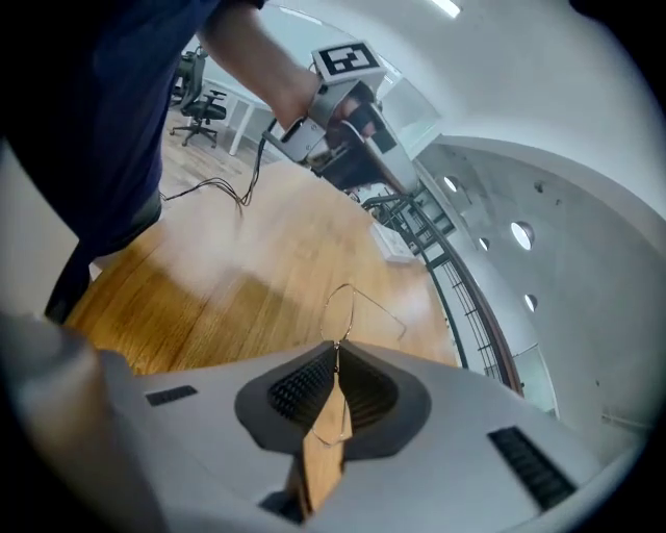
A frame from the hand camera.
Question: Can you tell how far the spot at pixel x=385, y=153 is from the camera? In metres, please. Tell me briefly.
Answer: It's 0.15 m away.

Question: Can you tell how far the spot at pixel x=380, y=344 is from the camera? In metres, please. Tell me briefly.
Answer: It's 0.31 m away.

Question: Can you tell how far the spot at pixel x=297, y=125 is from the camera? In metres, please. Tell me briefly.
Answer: It's 0.15 m away.

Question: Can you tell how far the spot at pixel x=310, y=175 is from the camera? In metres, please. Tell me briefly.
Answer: It's 0.61 m away.

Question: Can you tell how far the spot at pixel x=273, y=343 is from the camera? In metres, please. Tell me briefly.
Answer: It's 0.19 m away.

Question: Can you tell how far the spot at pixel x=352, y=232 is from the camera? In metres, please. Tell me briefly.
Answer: It's 0.53 m away.

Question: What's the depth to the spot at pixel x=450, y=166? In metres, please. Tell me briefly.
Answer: Maybe 3.96 m.

